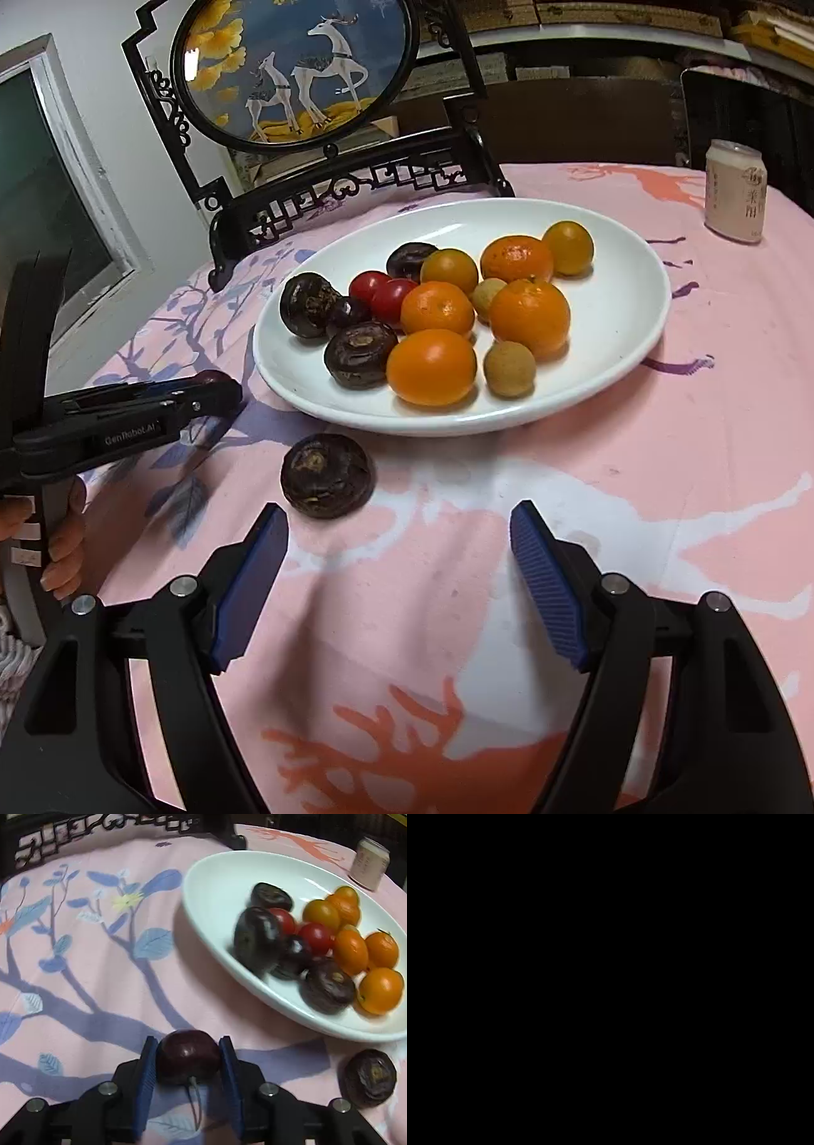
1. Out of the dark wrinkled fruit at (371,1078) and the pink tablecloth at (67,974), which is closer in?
dark wrinkled fruit
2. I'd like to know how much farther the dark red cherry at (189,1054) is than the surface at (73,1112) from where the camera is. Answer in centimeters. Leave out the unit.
3.9
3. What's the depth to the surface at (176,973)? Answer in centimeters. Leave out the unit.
16.8
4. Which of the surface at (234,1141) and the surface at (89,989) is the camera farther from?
surface at (89,989)
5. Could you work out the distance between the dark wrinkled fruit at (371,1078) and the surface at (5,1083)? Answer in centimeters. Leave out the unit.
21.9
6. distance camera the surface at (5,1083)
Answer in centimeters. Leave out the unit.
10.0
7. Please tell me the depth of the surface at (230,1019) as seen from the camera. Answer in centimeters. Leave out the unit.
15.1
